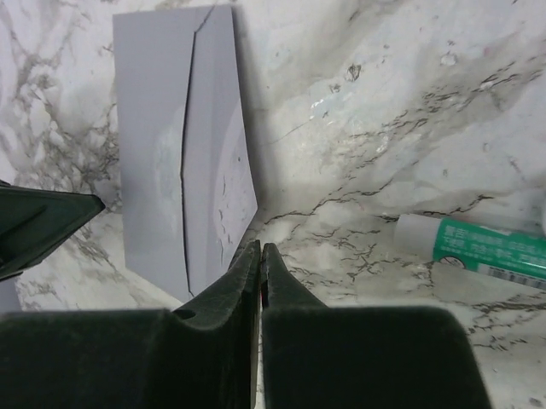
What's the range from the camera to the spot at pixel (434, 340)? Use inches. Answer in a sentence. The spot at pixel (434, 340) sits about 1.3 in away.
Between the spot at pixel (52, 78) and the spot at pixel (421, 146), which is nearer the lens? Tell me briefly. Looks like the spot at pixel (421, 146).
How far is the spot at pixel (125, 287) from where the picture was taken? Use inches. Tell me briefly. 13.5 in, roughly.
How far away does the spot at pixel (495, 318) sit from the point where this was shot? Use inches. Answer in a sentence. It's about 5.8 in away.
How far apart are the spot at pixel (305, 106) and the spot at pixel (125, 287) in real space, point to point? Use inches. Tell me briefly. Around 10.8 in, point to point.
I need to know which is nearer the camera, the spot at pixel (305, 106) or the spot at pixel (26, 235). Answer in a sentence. That would be the spot at pixel (305, 106).
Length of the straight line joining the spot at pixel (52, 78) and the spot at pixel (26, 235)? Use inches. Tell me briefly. ~7.4 in
